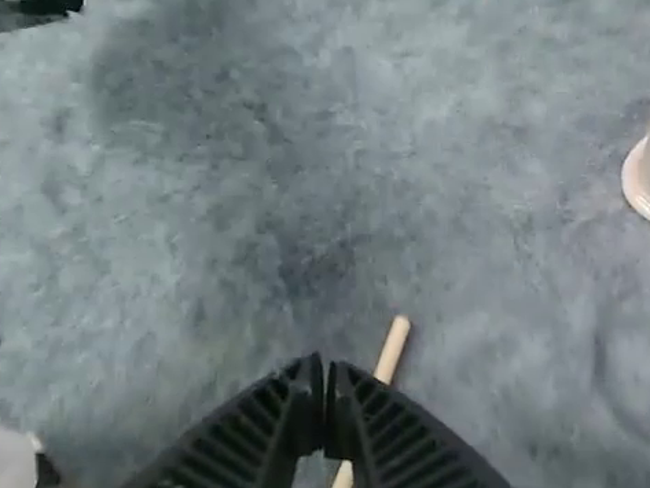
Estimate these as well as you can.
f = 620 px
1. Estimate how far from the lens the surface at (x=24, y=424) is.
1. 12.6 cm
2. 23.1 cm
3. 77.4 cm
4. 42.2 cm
2.
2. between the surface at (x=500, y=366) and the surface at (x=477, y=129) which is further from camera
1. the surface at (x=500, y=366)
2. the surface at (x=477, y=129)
2.
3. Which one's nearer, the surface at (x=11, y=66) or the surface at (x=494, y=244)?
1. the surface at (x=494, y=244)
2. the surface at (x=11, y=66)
1.
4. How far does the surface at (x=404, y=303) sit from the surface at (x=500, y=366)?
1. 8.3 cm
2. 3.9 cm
2.
